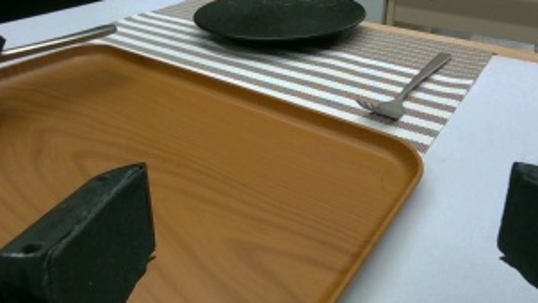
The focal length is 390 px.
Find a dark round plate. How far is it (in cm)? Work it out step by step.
Pixel: (277, 15)
Opposite edges: (195, 16), (364, 16)
Apparent size = 364 - 195 = 169 px
Physical size ~ 20.3 cm
Distance = focal length * physical size / apparent size = 390 * 20.3 / 169 = 46.8 cm
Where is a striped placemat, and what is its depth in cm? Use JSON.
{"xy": [362, 66], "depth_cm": 38.6}
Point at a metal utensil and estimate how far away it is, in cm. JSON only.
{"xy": [391, 109], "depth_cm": 30.9}
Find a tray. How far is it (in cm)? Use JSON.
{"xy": [282, 182], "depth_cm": 23.5}
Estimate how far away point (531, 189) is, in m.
0.085
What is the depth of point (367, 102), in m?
0.317
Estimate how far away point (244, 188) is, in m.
0.230
